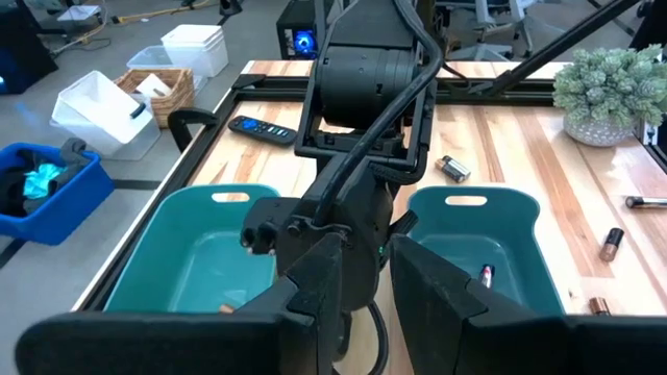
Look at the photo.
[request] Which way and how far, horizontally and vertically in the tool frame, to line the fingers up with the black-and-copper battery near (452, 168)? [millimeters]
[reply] Right 165 mm and down 88 mm.
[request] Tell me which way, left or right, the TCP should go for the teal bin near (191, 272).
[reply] Left.
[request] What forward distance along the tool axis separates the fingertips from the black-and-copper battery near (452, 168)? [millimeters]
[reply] 399 mm.
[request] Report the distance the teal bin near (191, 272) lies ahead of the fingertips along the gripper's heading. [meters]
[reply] 0.262 m.
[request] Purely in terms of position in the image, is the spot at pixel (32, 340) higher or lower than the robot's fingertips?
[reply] Lower.
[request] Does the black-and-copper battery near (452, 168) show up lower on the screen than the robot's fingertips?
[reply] No.
